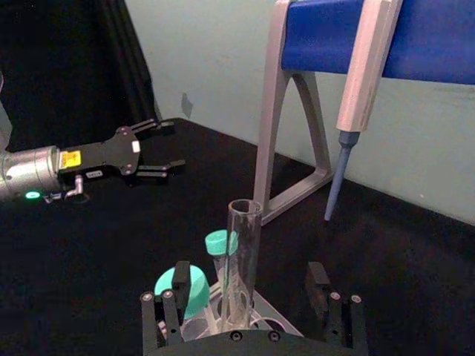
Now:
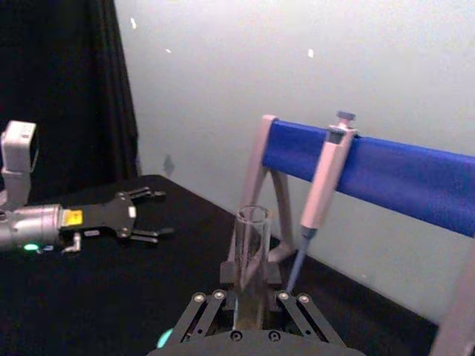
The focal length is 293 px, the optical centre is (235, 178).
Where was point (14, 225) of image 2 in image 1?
[6, 172]
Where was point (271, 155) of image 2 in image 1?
[291, 51]
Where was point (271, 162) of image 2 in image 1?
[292, 60]
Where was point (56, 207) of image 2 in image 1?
[49, 149]
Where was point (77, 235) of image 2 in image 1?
[78, 177]
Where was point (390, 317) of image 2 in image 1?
[459, 239]
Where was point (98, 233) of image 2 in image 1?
[101, 173]
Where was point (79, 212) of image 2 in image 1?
[77, 153]
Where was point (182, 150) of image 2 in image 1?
[196, 83]
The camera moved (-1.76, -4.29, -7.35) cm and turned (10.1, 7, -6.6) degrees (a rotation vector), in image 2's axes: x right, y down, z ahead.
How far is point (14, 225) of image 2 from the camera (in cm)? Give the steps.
Same point in image 1: (6, 172)
Lens distortion: small
Corrected for the turn = (6, 172) rotated by (-10.1, -7, 6.6) degrees = (-60, 194)
Shift in x = -60 - 14 = -74 px
Pixels from centre = -60 - 235 = -295 px
Depth = (focal length * move right - pixels from centre * move ahead) / shift = (293 * (-1.76) - (-295) * (-7.35)) / (-74) = (-515.68 - 2168.25) / (-74) = -2683.93 / (-74) = 36.3 cm
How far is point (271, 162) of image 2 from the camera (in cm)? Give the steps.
Same point in image 1: (292, 60)
Lens distortion: small
Corrected for the turn = (292, 60) rotated by (-10.1, -7, 6.6) degrees = (263, 123)
Shift in y = 123 - 162 = -39 px
Pixels from centre = 123 - 178 = -55 px
Depth = (focal length * move down - pixels from centre * move ahead) / shift = (293 * (-4.29) - (-55) * (-7.35)) / (-39) = (-1256.97 - 404.25) / (-39) = -1661.22 / (-39) = 42.6 cm
